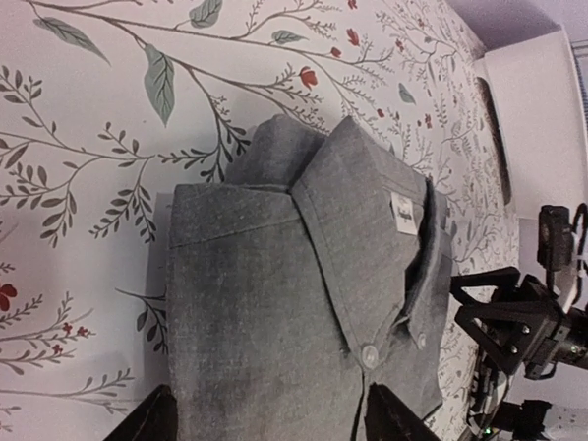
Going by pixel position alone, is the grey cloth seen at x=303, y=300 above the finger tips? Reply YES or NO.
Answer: YES
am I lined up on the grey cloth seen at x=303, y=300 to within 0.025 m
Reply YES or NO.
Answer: YES
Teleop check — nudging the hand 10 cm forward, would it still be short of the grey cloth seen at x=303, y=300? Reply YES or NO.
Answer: NO
